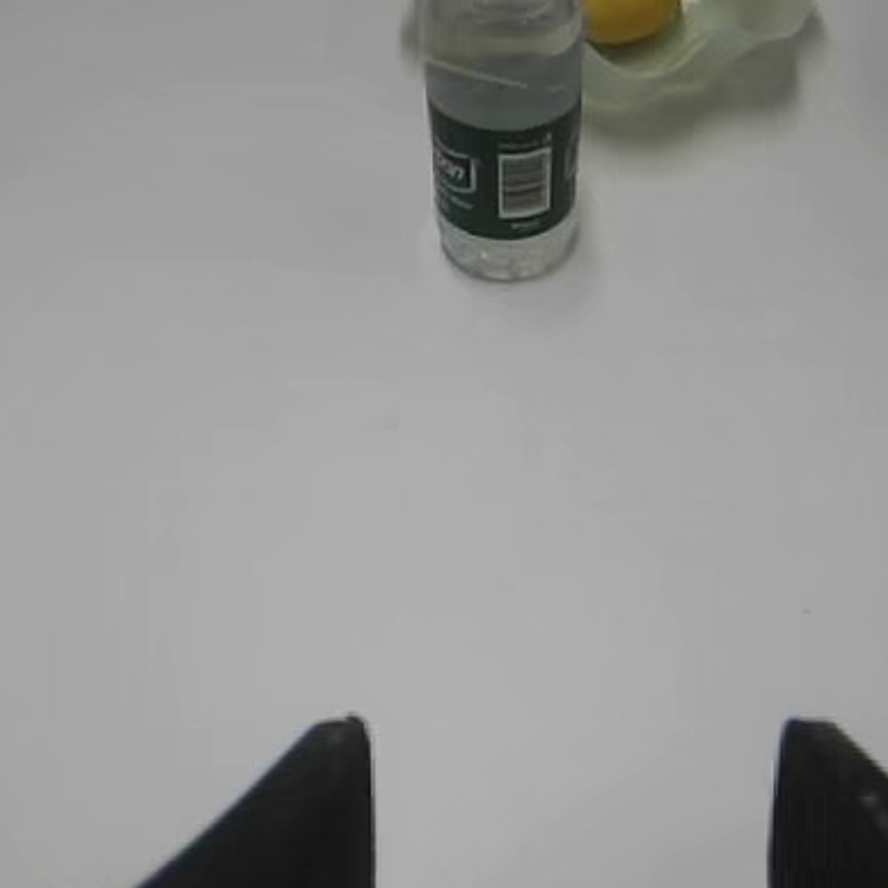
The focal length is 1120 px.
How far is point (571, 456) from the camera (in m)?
0.418
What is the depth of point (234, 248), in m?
0.478
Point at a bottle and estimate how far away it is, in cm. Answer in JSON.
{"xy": [502, 129], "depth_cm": 40.7}
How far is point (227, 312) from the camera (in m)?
0.458
